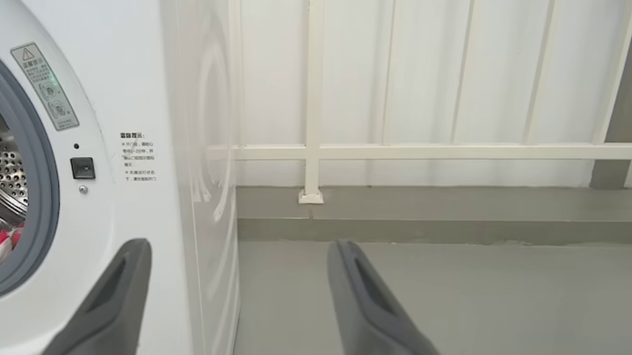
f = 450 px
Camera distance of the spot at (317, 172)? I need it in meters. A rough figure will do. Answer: 1.4 m
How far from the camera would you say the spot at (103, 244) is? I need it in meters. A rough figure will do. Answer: 0.4 m
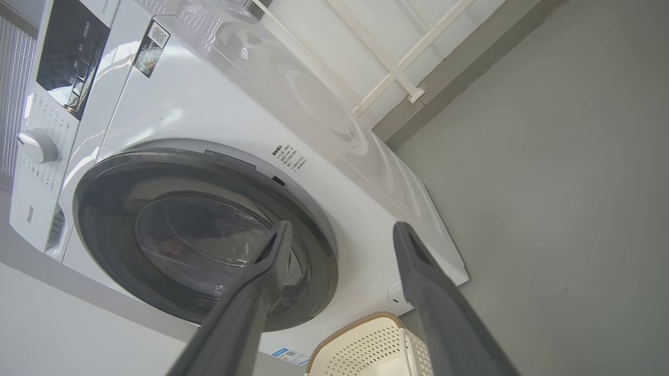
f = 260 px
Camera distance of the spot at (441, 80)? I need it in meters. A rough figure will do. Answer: 1.1 m
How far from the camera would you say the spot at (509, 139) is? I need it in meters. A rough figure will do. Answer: 0.7 m
